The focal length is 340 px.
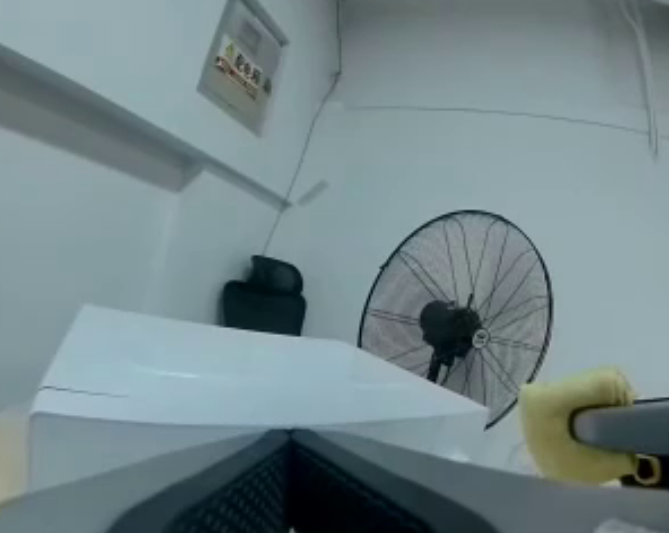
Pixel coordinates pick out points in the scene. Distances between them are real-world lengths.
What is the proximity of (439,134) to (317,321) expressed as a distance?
1.183 meters

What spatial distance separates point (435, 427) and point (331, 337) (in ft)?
4.822

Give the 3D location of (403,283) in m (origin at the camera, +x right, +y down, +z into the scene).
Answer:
(0.226, 0.055, 1.126)

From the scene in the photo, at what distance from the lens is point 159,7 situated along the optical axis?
34.02 inches

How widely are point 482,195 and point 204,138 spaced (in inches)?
50.87

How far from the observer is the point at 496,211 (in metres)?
1.596

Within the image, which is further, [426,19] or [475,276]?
[426,19]

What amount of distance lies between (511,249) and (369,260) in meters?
0.781

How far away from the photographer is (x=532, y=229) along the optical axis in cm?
153.3

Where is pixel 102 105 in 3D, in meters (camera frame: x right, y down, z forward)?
(-0.685, -0.500, 0.834)

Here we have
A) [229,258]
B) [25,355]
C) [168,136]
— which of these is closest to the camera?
[25,355]

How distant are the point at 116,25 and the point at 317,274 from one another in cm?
143.9

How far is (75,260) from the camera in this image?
3.067 ft

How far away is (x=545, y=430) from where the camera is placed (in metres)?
0.216

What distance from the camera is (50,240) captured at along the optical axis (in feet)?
2.769

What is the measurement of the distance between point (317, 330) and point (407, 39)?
1.783 metres

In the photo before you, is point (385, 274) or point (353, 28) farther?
point (353, 28)

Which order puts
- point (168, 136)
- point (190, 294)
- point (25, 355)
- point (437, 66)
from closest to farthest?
point (25, 355)
point (168, 136)
point (190, 294)
point (437, 66)

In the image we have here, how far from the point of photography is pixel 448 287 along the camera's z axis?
1.139 meters

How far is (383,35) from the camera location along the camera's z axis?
1.897m

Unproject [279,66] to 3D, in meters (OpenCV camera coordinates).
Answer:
(-0.256, -1.017, 1.575)

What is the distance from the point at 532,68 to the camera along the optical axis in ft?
5.242

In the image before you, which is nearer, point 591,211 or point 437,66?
point 591,211
